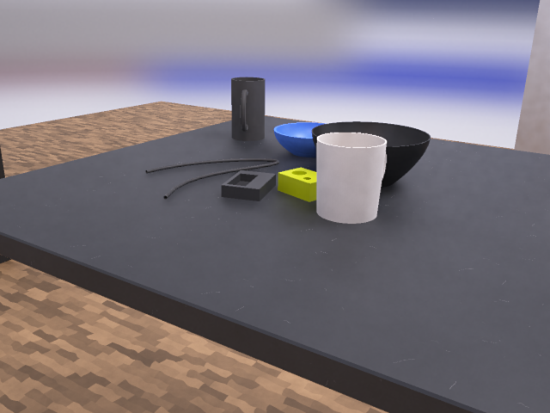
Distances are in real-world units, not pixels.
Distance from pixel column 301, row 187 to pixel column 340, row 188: 0.100 m
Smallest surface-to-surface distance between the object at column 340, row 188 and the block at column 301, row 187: 0.019 m
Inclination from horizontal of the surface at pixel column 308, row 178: 5°
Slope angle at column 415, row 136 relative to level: 74°
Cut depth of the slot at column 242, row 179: 0.011 m
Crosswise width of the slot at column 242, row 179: 0.027 m
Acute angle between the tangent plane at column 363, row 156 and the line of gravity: 2°
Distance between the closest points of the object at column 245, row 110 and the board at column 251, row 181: 0.227 m
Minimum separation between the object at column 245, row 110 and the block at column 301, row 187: 0.255 m
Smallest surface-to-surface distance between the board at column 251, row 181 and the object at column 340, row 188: 0.078 m
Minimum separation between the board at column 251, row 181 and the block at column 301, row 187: 0.010 m
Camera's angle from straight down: 70°
